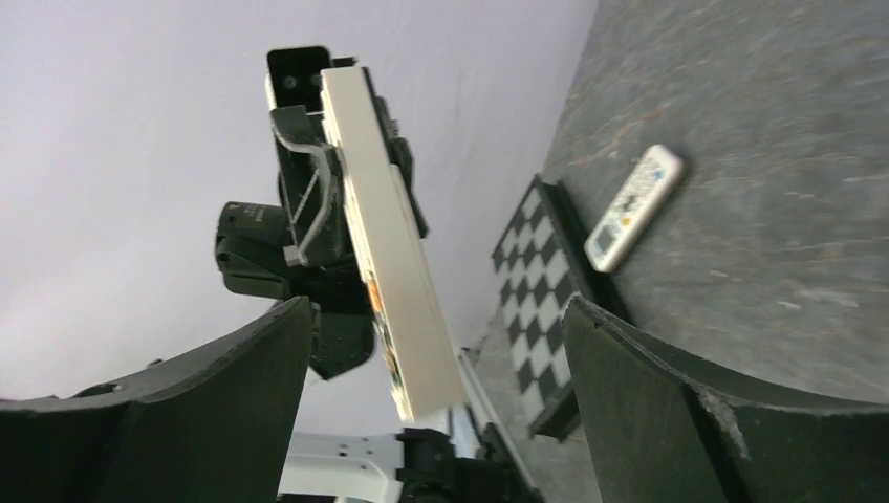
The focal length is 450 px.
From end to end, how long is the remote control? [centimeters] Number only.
13.1
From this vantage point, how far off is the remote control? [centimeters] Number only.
42.1
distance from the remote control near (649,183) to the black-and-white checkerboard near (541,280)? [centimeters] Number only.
17.2
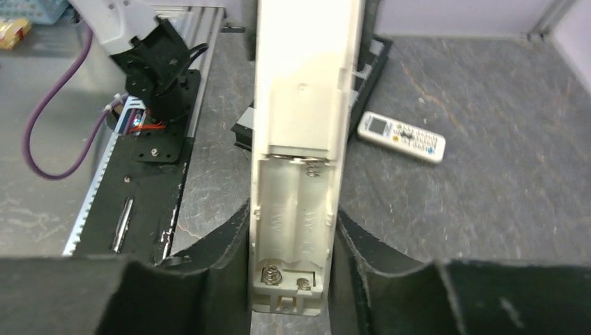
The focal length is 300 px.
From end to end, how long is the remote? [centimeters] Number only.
13.0
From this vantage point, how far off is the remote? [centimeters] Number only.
46.1
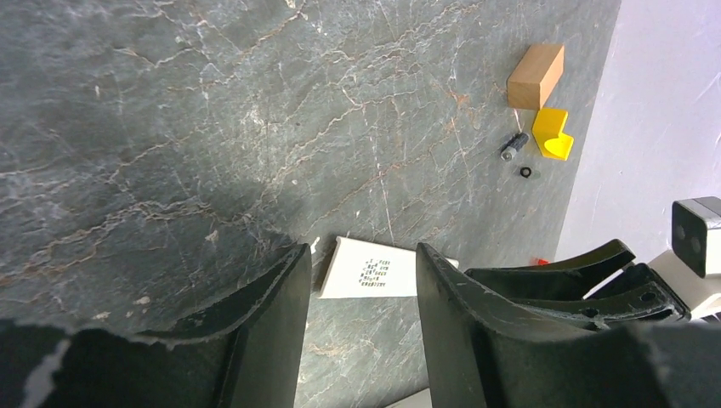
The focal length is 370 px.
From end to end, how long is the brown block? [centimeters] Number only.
5.5
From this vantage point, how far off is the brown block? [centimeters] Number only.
26.1
